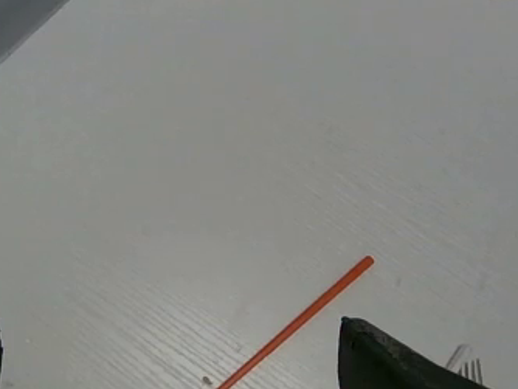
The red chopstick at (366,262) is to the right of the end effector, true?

yes

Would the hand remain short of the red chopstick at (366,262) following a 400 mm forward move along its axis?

no

